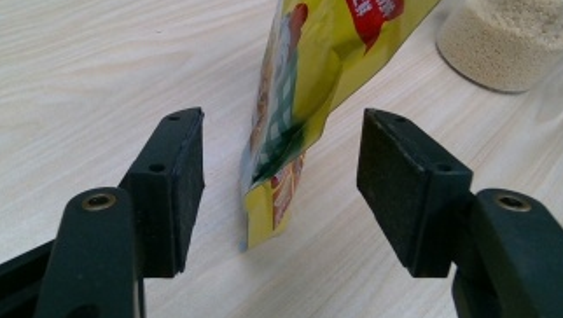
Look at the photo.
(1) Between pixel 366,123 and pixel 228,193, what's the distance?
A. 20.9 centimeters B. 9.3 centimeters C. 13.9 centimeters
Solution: B. 9.3 centimeters
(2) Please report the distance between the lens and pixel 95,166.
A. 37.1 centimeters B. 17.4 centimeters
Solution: B. 17.4 centimeters
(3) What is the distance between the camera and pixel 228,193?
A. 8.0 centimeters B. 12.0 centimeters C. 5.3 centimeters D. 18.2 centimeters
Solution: D. 18.2 centimeters
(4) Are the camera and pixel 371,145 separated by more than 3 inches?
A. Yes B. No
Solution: A. Yes
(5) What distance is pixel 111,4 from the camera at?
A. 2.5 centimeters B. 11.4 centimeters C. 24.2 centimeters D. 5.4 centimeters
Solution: C. 24.2 centimeters
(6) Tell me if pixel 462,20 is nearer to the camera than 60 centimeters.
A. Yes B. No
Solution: A. Yes
